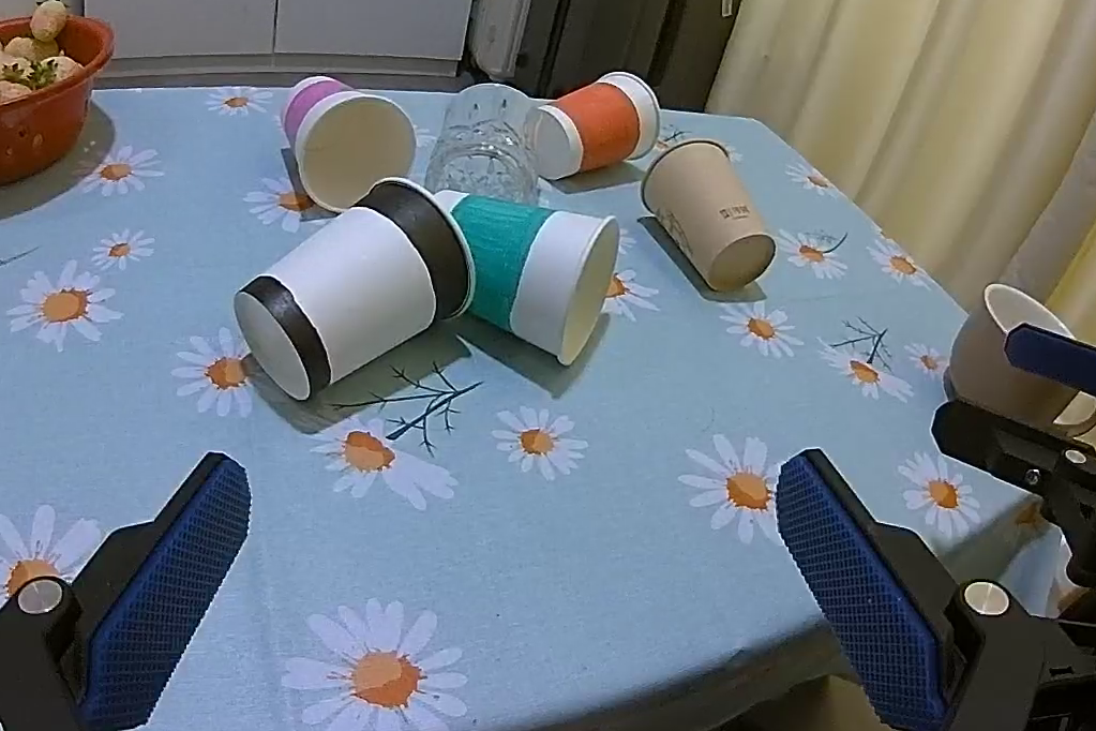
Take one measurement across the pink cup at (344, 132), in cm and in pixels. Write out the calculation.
Physical size ≈ 7.2 cm
Opposite edges: (289, 165), (395, 104)
Size in the image = sqrt((395 - 289)^2 + (165 - 104)^2) = 122 px
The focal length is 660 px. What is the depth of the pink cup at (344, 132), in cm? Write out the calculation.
Depth = focal length * physical size / size in the image = 660 * 7.2 / 122 = 39.0 cm
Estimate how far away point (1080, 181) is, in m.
0.664
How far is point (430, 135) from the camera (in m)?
0.508
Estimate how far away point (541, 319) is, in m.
0.302
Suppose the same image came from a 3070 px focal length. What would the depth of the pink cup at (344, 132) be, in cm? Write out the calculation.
Depth = focal length * physical size / size in the image = 3070 * 7.2 / 122 = 181.2 cm
